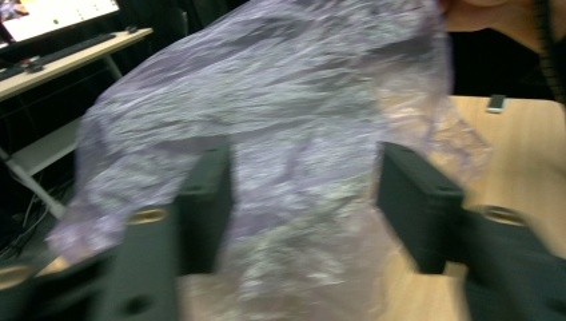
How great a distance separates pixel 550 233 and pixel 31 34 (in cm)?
211.0

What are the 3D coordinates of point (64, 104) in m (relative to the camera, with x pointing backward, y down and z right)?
(-1.748, -0.339, -1.329)

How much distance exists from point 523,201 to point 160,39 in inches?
88.79

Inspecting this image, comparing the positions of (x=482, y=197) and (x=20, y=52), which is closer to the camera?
(x=482, y=197)

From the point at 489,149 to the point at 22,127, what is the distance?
7.029ft

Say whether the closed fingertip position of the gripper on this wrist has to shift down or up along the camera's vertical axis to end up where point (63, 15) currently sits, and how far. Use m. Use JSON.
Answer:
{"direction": "up", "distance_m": 0.798}

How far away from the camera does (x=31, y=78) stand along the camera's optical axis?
123.2cm

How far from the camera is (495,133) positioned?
436 millimetres

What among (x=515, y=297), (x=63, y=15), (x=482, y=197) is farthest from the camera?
(x=63, y=15)

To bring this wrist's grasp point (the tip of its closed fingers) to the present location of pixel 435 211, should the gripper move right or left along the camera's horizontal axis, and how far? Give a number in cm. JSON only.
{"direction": "right", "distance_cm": 2.8}

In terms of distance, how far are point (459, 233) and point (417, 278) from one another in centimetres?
26.4

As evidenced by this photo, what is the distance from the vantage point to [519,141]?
412 mm

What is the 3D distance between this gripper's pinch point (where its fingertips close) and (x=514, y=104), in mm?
533

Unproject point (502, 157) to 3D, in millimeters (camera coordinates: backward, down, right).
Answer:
(-396, -5, 302)

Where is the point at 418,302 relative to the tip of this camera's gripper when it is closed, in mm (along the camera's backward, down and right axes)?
(-166, 135, 121)

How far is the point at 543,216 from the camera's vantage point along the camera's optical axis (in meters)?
0.317

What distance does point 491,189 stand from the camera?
1.177 ft

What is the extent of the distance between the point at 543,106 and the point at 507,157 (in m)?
0.150

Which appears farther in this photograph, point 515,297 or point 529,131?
point 529,131

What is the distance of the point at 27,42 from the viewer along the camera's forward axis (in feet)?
4.898

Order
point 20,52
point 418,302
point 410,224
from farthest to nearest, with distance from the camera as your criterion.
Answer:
point 20,52 → point 418,302 → point 410,224

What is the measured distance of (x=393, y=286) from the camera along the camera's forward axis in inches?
11.61

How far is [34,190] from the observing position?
157.7 centimetres

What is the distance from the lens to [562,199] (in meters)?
0.327

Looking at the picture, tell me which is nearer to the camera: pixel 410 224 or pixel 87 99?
pixel 410 224

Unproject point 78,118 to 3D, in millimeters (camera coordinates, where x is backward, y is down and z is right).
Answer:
(-1809, -266, -1290)

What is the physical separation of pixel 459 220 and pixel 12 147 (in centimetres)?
216.4
